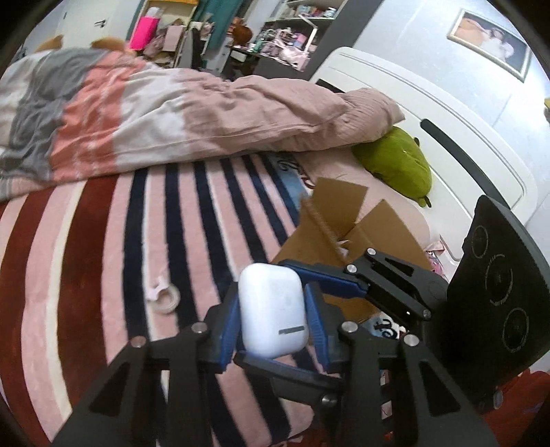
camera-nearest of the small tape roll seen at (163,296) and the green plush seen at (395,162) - The small tape roll.
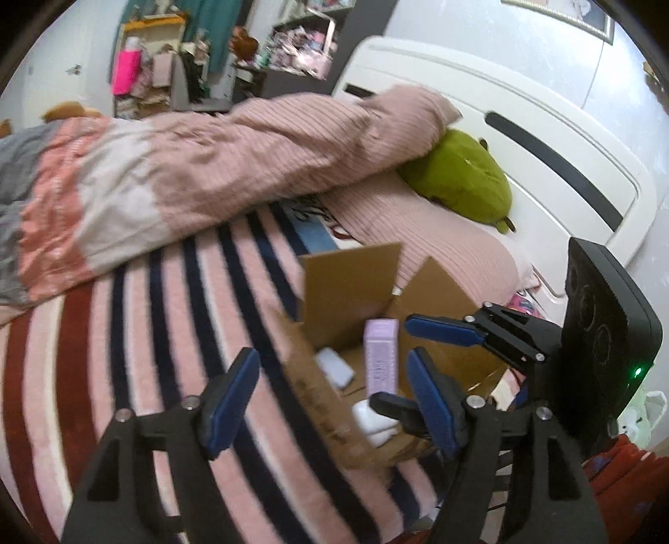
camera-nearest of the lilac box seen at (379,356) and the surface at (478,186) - The lilac box seen at (379,356).
